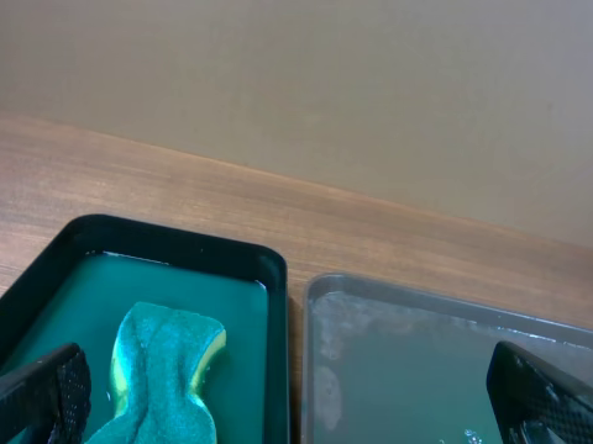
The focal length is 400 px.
<question>please estimate depth for pixel [482, 138]
Tell me briefly.</question>
<answer>From the viewpoint of this photo, pixel [482, 138] is 59.0 cm away.</answer>
<question>Which sits further from the lens, pixel [20, 246] or pixel [435, 101]? Tell me briefly.</question>
<answer>Of the pair pixel [435, 101] and pixel [20, 246], the one farther out is pixel [435, 101].</answer>
<question>Measure the straight-line distance from pixel [143, 239] to pixel [561, 273]. Tell me briefly.</question>
<answer>Between pixel [143, 239] and pixel [561, 273], the distance is 56.6 cm.</answer>
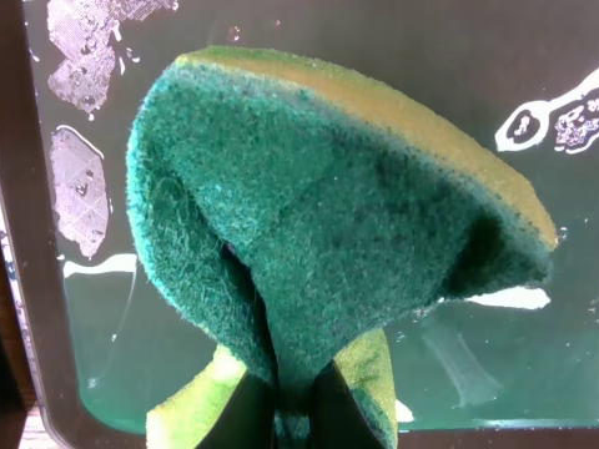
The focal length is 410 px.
<question>please estimate depth for pixel [447, 359]
Tell me briefly.</question>
<answer>From the viewpoint of this photo, pixel [447, 359] is 23.0 cm away.</answer>
<question>Which sits further from the lens, pixel [560, 352] or pixel [260, 373]? Tell me briefly.</question>
<answer>Of the pair pixel [260, 373] and pixel [560, 352], the one farther out is pixel [560, 352].</answer>
<question>Measure the straight-line distance from pixel [372, 233] to pixel [447, 359]. Tell me briefly.</question>
<answer>Between pixel [372, 233] and pixel [447, 359], the distance is 19.3 cm.</answer>
